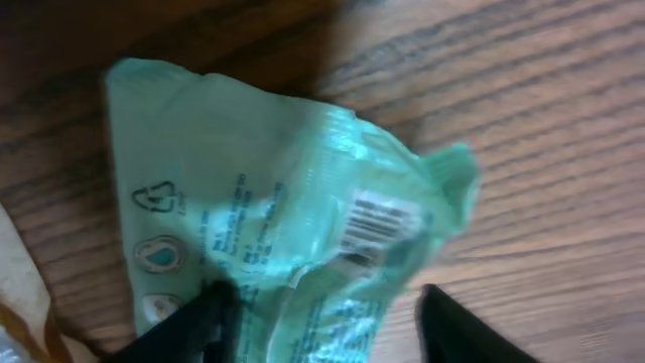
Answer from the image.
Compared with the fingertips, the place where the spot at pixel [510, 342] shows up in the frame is lower.
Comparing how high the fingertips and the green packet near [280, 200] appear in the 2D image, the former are lower.
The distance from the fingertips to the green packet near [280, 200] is 1.4 in.
